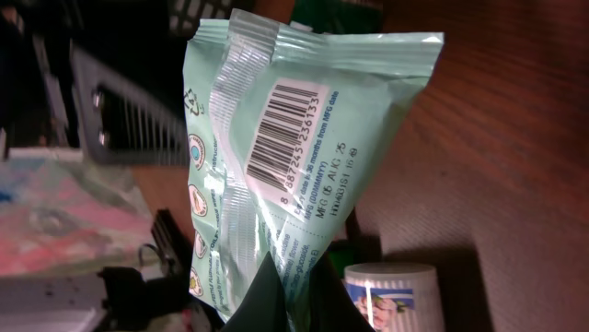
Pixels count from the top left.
The length of the barcode is about 3.2 centimeters.
The distance between the lens and the barcode is 7.7 centimeters.
Along the camera's viewing axis, the mint-green packet at (314, 92) is 7.3 centimeters out.
